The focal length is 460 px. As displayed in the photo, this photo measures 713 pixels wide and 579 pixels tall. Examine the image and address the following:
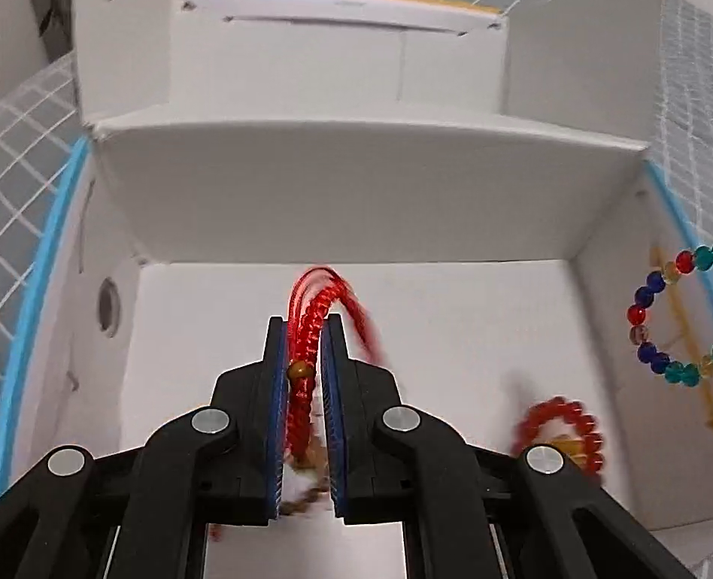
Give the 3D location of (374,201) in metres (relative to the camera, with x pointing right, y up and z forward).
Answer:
(0.010, 0.050, 0.264)

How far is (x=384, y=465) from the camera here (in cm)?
7.4

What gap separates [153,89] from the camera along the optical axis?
0.318 meters

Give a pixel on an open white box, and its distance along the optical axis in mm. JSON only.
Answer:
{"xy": [366, 211], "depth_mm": 271}

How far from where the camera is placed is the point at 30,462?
0.432ft

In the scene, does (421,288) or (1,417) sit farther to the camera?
(421,288)

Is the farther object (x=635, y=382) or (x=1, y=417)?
(x=635, y=382)

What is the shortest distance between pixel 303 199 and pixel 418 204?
0.224ft

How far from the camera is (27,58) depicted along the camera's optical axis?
0.631 meters

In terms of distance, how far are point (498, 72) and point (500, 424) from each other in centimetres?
34.9

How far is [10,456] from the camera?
0.121 metres

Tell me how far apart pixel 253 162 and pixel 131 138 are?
64mm

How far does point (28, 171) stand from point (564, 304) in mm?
444

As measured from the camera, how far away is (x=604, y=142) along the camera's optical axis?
24.0 centimetres

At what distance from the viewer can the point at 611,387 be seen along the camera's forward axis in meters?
0.290

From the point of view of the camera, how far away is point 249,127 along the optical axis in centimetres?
20.6

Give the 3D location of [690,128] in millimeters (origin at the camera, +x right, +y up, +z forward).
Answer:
(509, 212, 530)

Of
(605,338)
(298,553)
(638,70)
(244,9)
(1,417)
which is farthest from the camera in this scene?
(244,9)
